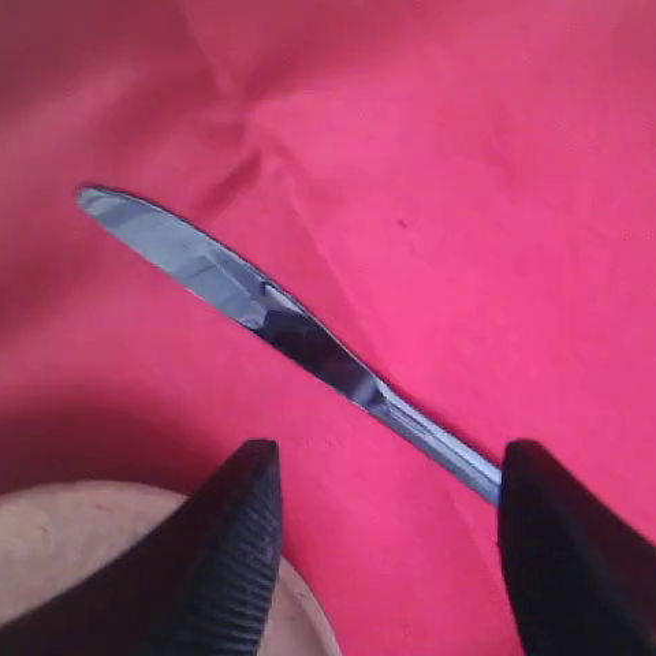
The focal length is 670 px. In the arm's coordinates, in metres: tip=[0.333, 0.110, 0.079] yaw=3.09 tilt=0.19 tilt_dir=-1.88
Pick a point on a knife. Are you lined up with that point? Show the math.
Knife: at (269, 320)
Spot straight below the gripper: (373, 356)
Error right in the image ≈ -0.033 m
Error up in the image ≈ 0.011 m
Image right, in the arm's axes = (cos(yaw), sin(yaw)) = (cos(3.09), sin(3.09)) = (-0.999, 0.052)
Image up, in the arm's axes = (-sin(yaw), cos(yaw)) = (-0.052, -0.999)
Move = error right · image right + error up · image up = -0.033 · (-0.999, 0.052) + 0.011 · (-0.052, -0.999) = (0.032, -0.013) m
New position = tip + move = (0.333, 0.110) + (0.032, -0.013) = (0.365, 0.097) m
Length of the move = √(0.032² + (-0.013)²) = 0.035 m
Lined up (within 0.02 m)? 0.035 ≥ 0.02, so no
